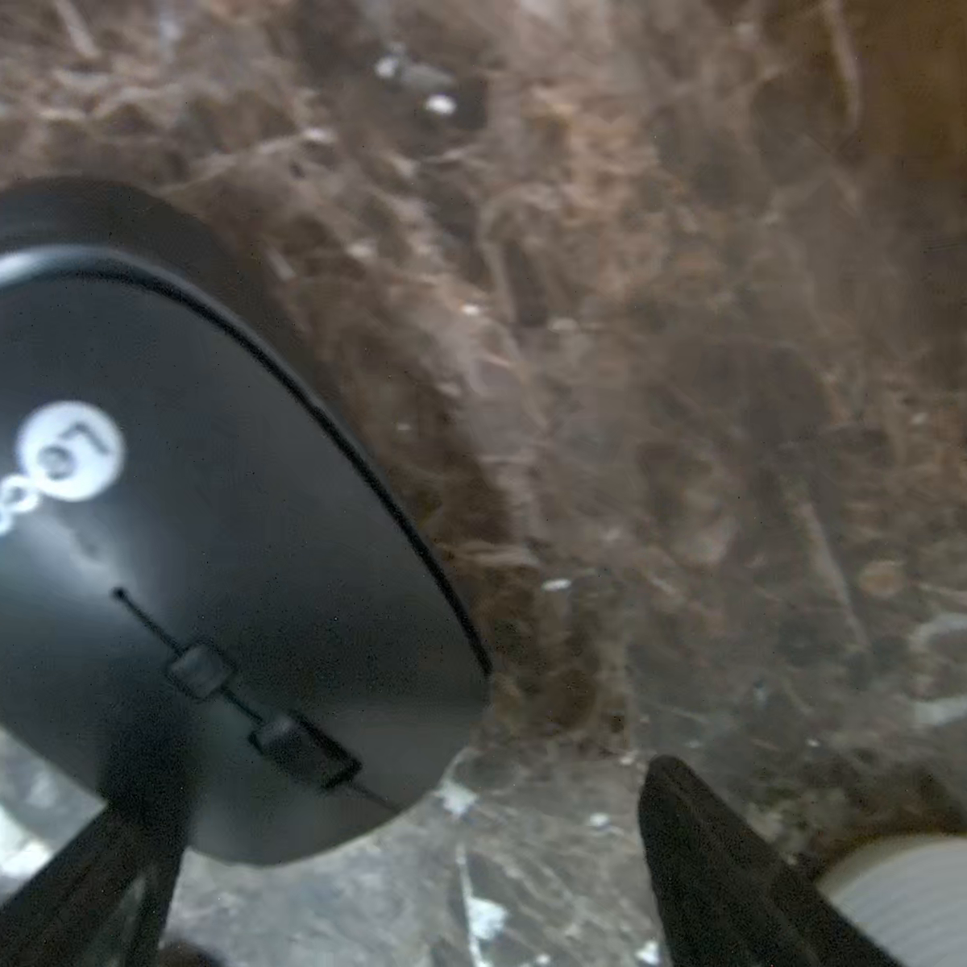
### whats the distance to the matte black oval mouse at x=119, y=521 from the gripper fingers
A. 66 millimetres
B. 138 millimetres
A.

